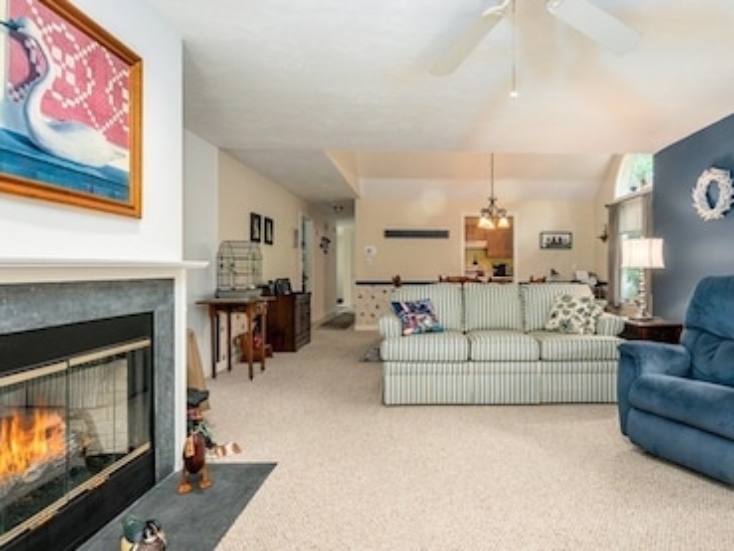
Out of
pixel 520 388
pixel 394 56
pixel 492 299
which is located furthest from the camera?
pixel 492 299

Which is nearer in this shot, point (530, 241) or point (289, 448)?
point (289, 448)

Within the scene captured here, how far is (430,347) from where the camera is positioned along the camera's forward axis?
401 centimetres

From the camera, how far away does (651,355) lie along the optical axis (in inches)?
107

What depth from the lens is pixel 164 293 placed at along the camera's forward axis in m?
2.72

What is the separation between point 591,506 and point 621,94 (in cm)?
287

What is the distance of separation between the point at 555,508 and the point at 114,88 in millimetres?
2634

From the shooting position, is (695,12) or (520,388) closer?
(695,12)

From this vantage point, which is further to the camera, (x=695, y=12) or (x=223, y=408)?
(x=223, y=408)

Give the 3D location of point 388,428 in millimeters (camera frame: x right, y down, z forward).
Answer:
(184, 1089, 3399)

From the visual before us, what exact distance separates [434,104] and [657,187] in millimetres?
2846

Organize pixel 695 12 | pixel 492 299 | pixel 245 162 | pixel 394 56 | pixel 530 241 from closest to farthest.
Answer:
pixel 695 12 → pixel 394 56 → pixel 492 299 → pixel 245 162 → pixel 530 241

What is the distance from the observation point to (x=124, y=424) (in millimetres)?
2451

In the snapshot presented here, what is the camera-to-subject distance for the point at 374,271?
9.18 metres

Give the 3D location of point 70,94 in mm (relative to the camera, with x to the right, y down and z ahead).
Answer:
(-1033, -638, 2022)

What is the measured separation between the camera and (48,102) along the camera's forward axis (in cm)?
191

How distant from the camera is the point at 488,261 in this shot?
1075 cm

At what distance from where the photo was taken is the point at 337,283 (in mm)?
13140

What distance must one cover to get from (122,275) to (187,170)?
3.04 meters

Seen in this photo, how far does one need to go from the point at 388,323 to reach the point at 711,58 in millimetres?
2959

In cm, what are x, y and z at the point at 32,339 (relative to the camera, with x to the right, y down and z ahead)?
(-110, 23, 186)

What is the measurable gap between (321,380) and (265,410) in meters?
1.12

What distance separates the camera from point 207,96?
3.96m
